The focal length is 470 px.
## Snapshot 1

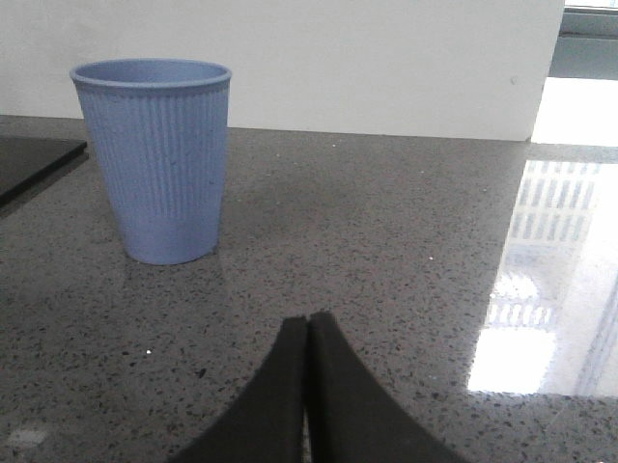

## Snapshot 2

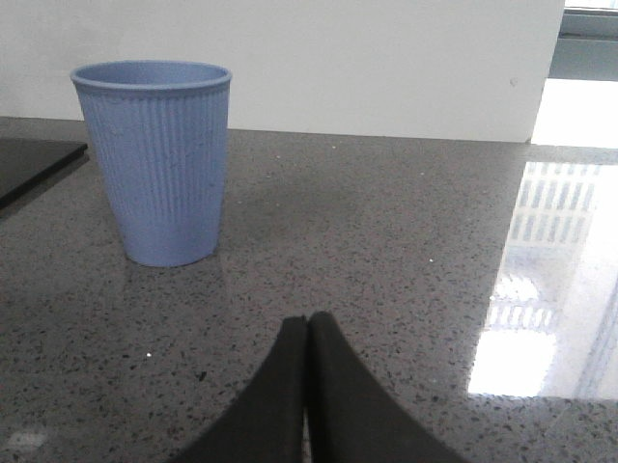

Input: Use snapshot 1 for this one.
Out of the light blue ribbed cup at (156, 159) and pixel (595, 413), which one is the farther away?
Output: the light blue ribbed cup at (156, 159)
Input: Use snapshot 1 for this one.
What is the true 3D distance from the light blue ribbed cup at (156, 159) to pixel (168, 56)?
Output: 0.333 m
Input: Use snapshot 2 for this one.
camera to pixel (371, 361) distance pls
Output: 0.219 m
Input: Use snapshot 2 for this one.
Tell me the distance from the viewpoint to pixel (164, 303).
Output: 0.250 m
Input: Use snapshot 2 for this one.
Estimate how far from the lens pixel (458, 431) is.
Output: 0.186 m
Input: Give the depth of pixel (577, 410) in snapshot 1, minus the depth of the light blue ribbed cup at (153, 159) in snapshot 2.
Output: -0.044 m
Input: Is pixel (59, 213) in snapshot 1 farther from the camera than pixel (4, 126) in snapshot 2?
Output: nope
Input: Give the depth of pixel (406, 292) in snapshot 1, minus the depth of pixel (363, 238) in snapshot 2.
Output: -0.060 m
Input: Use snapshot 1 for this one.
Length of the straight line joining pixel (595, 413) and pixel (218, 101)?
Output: 0.225 m
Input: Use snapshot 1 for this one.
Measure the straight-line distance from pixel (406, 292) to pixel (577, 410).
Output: 0.098 m
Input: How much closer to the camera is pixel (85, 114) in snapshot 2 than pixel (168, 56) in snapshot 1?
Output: 0.285 m
